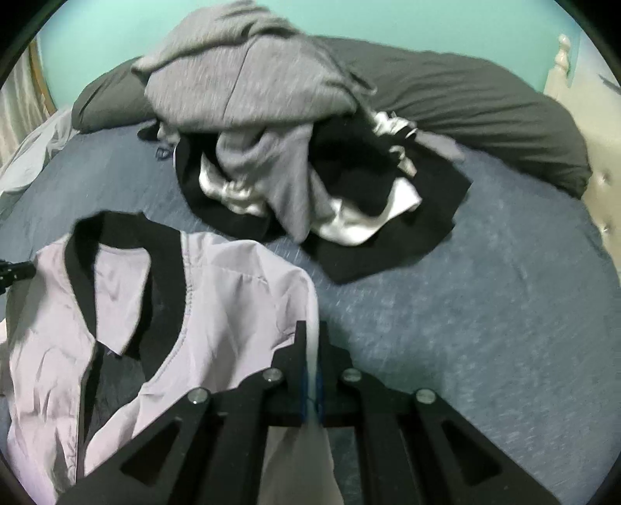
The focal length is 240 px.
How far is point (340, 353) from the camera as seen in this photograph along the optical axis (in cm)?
9.5

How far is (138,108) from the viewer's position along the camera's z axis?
41.8cm

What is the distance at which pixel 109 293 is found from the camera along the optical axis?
0.175m

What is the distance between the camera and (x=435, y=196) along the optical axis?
268 millimetres

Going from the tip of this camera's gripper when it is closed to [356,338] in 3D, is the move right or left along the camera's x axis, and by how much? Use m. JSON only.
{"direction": "right", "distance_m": 0.038}

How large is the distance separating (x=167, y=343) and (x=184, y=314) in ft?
0.096

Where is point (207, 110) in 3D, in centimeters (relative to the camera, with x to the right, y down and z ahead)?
(-8.9, -13.3, 15.9)

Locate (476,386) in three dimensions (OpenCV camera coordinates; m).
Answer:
(0.154, 0.113, 0.162)

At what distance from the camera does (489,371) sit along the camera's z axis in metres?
0.168

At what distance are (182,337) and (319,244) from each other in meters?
0.150

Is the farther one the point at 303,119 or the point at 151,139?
the point at 151,139

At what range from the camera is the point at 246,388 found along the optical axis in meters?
0.069

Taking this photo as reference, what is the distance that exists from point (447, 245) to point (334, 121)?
195mm

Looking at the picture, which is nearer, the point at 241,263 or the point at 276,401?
the point at 276,401

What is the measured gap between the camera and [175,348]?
15.3cm

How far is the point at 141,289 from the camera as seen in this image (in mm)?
176

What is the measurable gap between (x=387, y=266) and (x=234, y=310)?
0.151m

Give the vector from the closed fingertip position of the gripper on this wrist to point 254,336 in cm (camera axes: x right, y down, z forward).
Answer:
(-4.2, 1.4, 3.5)

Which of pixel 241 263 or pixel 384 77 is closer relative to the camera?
pixel 241 263

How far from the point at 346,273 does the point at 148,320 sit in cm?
18.8

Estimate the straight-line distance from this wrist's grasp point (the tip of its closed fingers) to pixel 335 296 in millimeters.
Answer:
90

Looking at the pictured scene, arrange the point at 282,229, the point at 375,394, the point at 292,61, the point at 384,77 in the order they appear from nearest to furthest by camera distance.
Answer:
the point at 375,394 → the point at 292,61 → the point at 282,229 → the point at 384,77

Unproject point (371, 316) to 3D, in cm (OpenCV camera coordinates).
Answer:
(5.4, 4.5, 20.6)

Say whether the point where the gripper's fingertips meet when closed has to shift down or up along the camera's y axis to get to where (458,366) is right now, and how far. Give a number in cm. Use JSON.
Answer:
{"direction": "down", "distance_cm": 5.7}

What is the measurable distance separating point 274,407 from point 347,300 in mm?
156

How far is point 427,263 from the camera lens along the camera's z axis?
241mm

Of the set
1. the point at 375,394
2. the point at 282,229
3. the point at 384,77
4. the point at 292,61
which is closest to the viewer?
the point at 375,394
